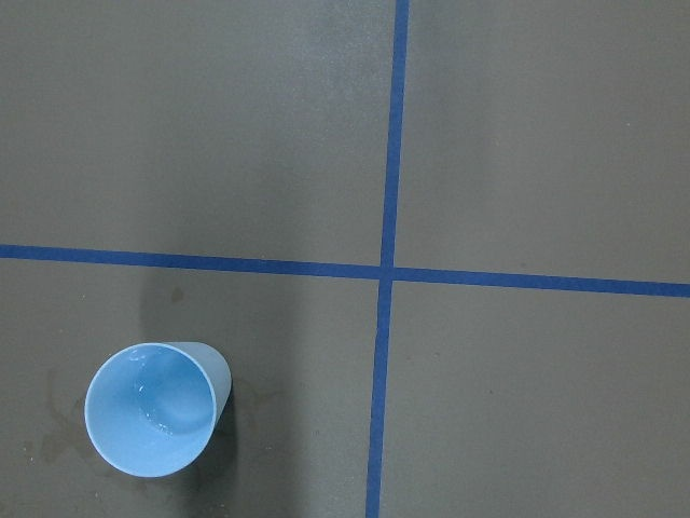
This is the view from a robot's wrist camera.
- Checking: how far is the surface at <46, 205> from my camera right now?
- 37.2 centimeters
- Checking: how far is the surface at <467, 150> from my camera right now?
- 37.2 centimeters
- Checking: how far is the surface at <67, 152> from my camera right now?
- 37.3 centimeters
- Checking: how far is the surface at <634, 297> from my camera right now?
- 36.8 centimeters
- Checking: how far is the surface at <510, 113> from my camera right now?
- 37.2 centimeters
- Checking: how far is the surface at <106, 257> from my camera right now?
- 37.1 centimeters
